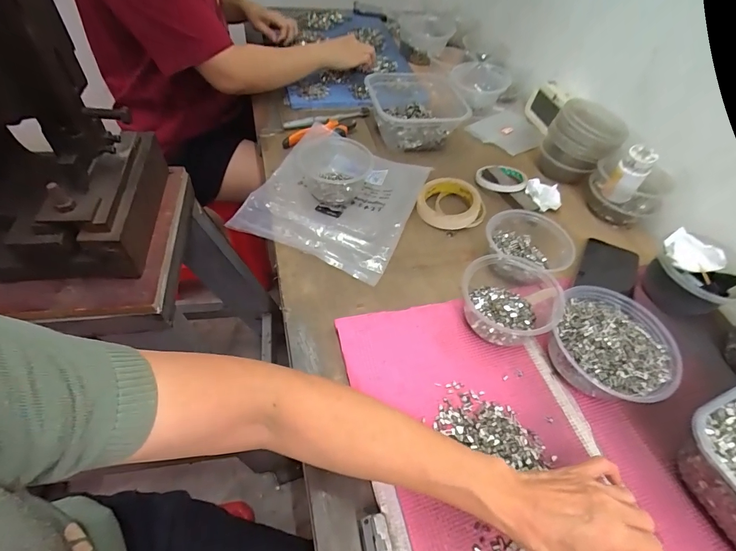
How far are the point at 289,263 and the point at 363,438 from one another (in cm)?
28.0

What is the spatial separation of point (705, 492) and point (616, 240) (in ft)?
1.309

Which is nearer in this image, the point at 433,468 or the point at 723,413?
the point at 433,468

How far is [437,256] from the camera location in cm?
54.7

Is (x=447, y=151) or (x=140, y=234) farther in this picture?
(x=447, y=151)

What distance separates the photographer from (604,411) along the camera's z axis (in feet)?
1.357

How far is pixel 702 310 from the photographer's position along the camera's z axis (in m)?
0.491

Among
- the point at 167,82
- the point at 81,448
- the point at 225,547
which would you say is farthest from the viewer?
the point at 167,82

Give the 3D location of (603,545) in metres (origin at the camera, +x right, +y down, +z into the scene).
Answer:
(0.176, 0.201, 0.280)

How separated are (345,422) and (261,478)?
2.650 ft

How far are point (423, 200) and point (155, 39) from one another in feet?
1.670

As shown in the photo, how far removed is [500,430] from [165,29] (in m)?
0.730

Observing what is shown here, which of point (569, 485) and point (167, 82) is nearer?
point (569, 485)

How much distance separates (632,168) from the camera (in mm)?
554

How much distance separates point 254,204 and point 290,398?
0.357 m

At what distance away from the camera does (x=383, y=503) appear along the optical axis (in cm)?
34.3

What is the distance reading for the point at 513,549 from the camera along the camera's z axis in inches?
12.86

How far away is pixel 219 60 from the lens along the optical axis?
63.9cm

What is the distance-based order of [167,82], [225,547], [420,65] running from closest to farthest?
[225,547] < [167,82] < [420,65]

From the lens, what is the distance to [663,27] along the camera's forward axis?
2.286ft

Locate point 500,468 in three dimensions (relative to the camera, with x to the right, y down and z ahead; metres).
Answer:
(0.111, 0.162, 0.315)

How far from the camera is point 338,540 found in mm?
332

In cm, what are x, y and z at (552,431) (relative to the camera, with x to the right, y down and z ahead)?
(19.5, 16.5, 39.7)
